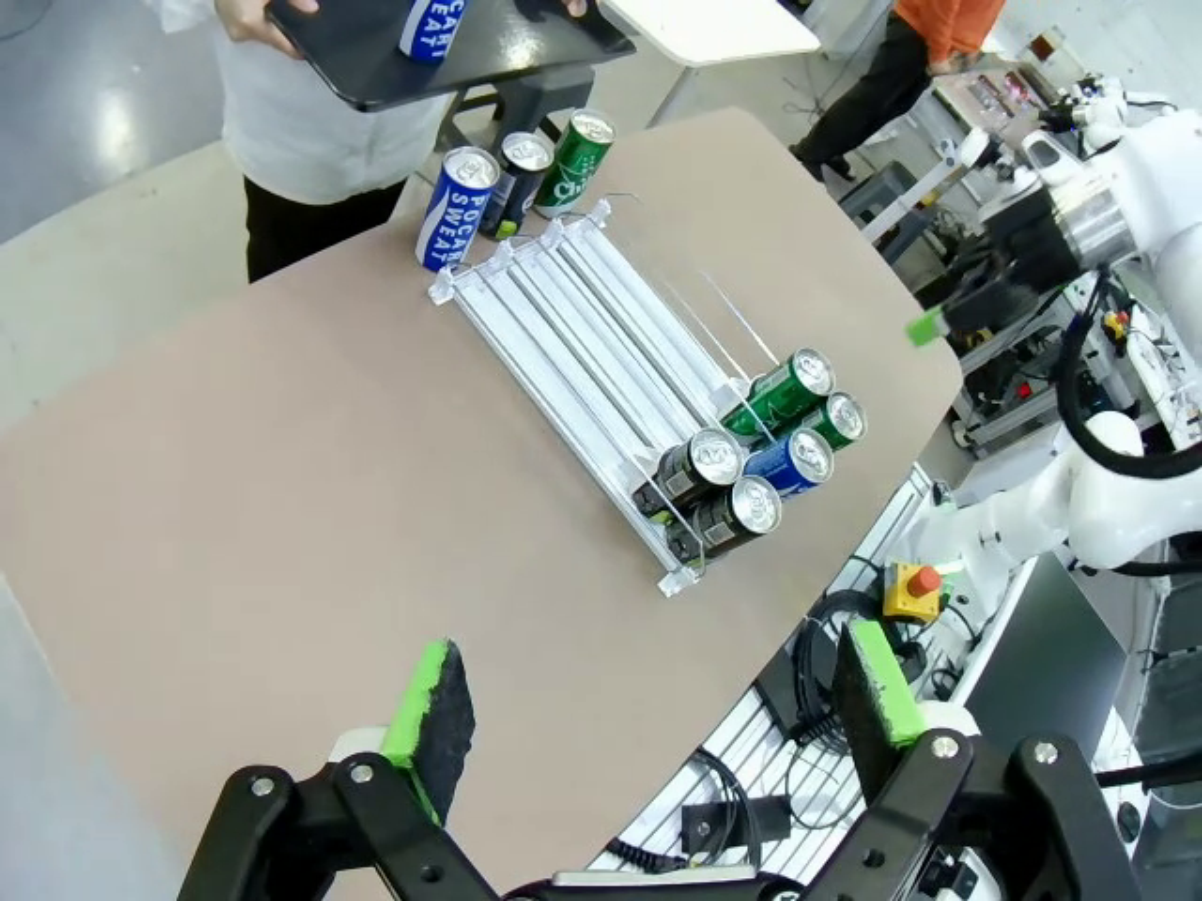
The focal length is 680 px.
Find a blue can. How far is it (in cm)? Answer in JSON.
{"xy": [799, 460], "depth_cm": 57.6}
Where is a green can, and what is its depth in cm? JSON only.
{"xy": [840, 421], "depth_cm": 61.4}
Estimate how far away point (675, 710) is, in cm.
59.7
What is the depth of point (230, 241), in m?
1.491
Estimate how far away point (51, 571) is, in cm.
41.2
